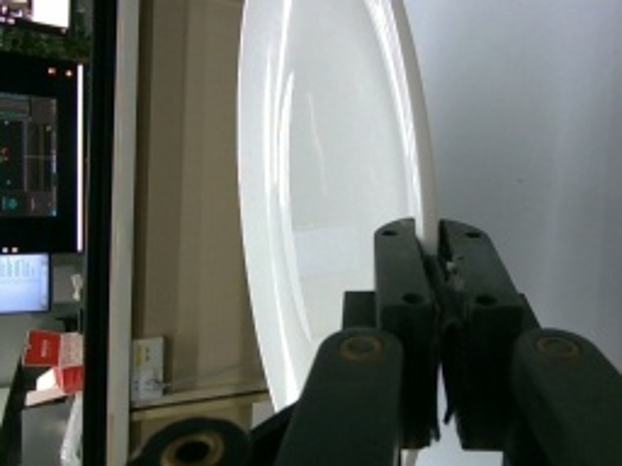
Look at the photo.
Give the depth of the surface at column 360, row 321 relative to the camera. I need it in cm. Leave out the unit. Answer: 9.3
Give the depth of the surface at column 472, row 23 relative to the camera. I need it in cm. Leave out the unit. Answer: 25.8
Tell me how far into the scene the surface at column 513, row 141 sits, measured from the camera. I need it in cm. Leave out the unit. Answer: 23.0
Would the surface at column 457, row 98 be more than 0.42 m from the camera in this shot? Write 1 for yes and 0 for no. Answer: 0
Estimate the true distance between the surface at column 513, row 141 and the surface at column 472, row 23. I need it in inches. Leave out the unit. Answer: 2.8
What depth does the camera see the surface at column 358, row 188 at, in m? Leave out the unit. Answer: 0.189
